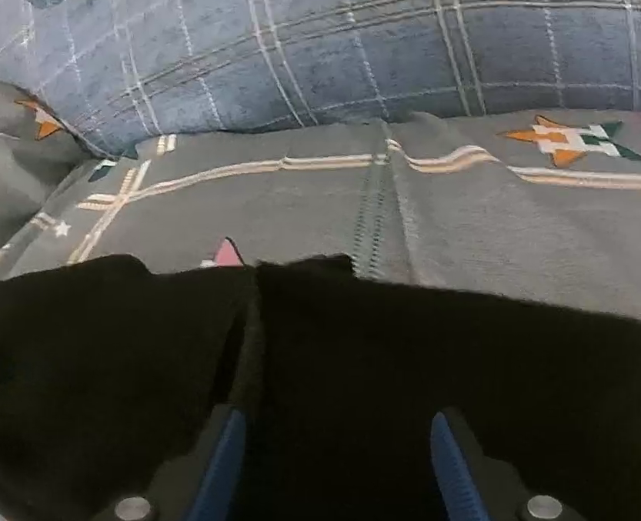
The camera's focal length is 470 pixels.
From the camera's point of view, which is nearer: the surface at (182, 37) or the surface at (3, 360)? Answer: That would be the surface at (3, 360).
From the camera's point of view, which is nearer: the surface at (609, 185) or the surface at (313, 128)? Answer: That would be the surface at (609, 185).
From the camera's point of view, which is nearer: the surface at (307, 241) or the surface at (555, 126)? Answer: That would be the surface at (307, 241).
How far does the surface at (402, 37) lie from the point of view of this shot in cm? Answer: Roughly 35.7 cm from the viewpoint.
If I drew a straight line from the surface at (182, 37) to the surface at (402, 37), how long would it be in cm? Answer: 20.9 cm
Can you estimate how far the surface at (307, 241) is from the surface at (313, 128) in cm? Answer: It comes to 17.9 cm.
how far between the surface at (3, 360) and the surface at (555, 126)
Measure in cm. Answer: They're about 40.7 cm apart.
